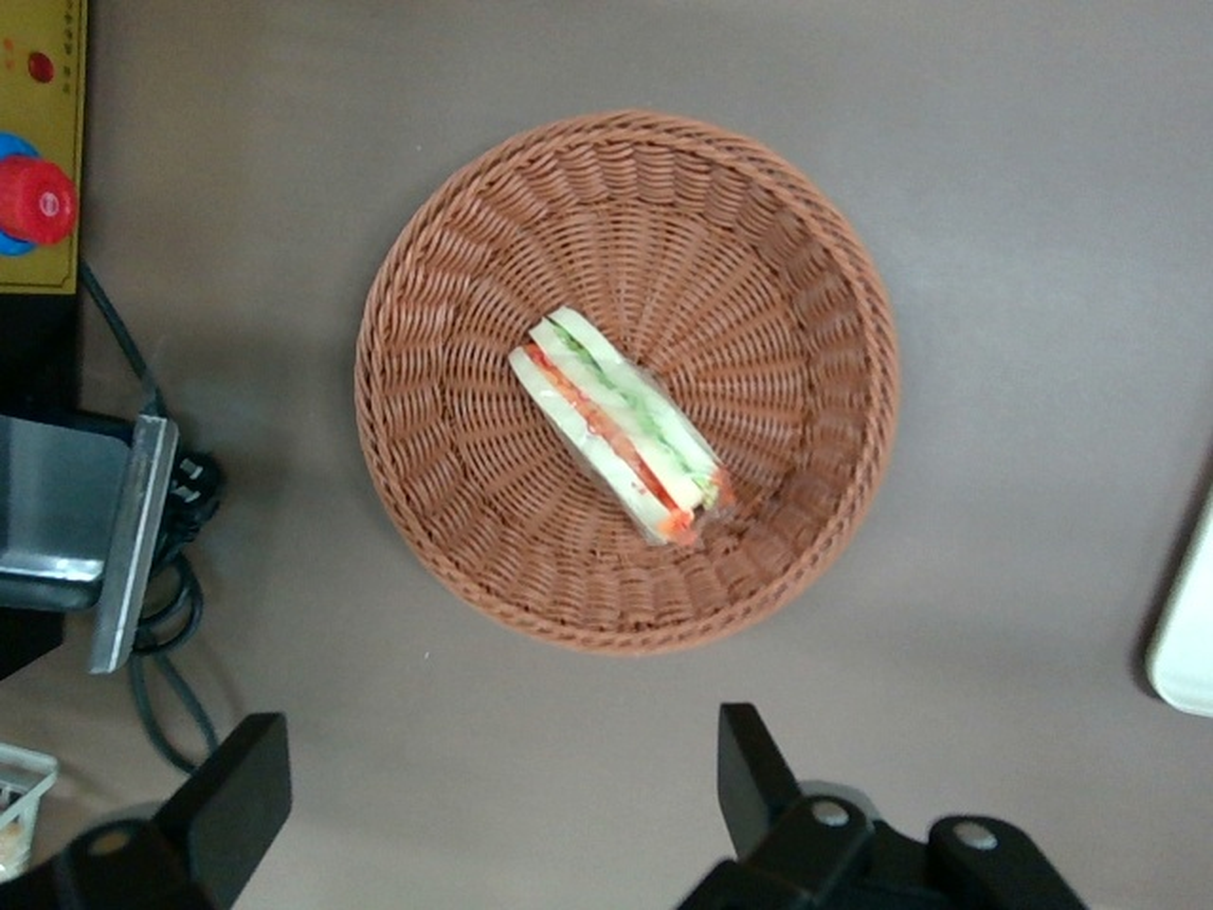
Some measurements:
[request] Suppose a gap were cut just big enough for the sandwich to drop through. Could the woven basket seen at (696,247) be dropped through it?
[reply] no
[request] If a lidar swept both from the same distance, which of the woven basket seen at (696,247) or the sandwich would it hit with more beams?
[reply] the woven basket
